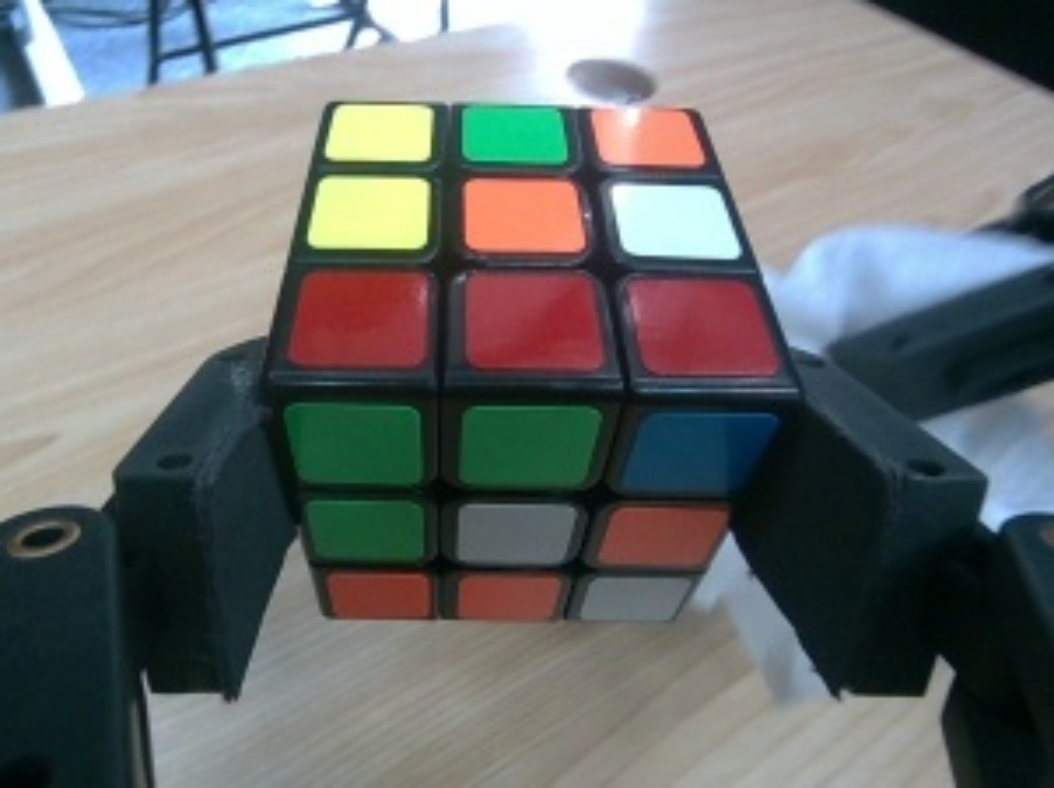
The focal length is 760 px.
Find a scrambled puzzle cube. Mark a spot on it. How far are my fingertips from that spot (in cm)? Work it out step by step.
Where the fingertips would meet: pixel (506, 419), depth ~ 11.4 cm
Scrambled puzzle cube: pixel (530, 379), depth ~ 7.4 cm
Forward = object depth - fingertip depth = 7.4 - 11.4 = -4.0 cm
Right of the fingertips ~ -0.1 cm
Down from the fingertips ~ -0.6 cm
Distance = sqrt(forward**2 + right**2 + down**2) = sqrt((-4.0)**2 + (-0.1)**2 + (-0.6)**2) = 4.0 cm
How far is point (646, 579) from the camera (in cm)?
9.9
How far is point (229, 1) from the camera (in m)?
1.723
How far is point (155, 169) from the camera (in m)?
0.325
